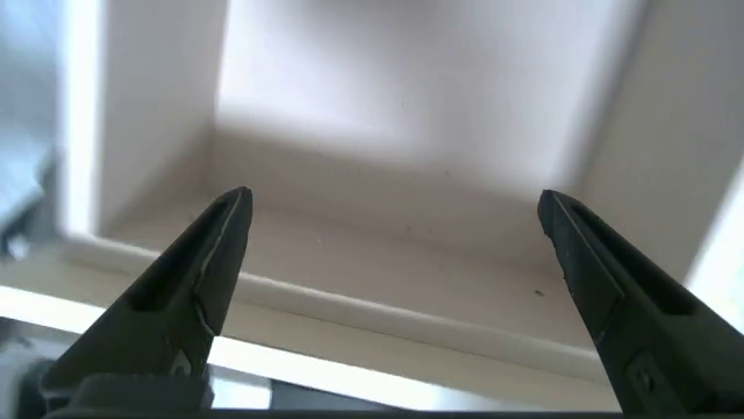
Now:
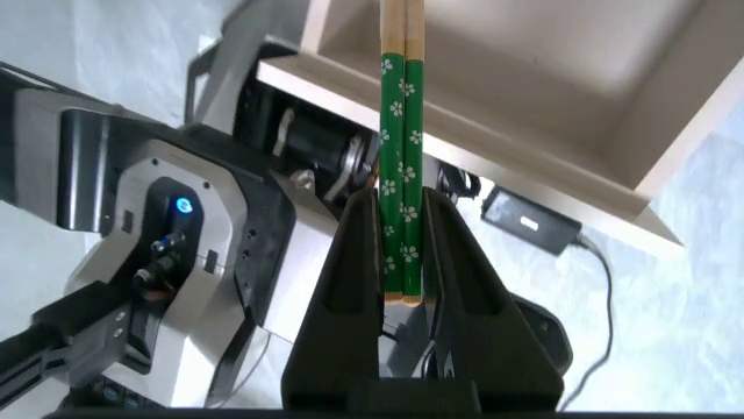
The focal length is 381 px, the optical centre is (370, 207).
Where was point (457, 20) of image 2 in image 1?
[330, 142]
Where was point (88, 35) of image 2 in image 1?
out of view
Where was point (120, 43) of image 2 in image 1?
out of view
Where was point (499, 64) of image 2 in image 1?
[397, 188]
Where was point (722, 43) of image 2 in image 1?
[691, 141]
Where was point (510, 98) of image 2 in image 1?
[423, 228]
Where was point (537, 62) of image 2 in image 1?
[445, 179]
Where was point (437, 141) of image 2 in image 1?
[314, 366]
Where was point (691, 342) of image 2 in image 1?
out of view
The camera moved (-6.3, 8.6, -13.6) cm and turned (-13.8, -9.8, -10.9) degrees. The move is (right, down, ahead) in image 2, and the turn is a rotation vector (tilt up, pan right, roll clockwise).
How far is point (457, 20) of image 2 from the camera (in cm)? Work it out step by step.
Same point in image 1: (330, 142)
Lens distortion: small
Corrected for the turn = (330, 142) rotated by (13.8, 9.8, 10.9) degrees = (418, 41)
Disparity in x = 418 - 457 = -39 px
Pixels from centre = 418 - 370 = 48 px
Depth = (focal length * move right - pixels from centre * move ahead) / disparity = (381 * (-6.3) - 48 * (-13.6)) / (-39) = (-2400.3 - (-652.8)) / (-39) = -1747.5 / (-39) = 44.8 cm
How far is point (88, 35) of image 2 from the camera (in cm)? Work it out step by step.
Same point in image 1: out of view, so can't triangulate
Estimated depth ~ 102.4 cm
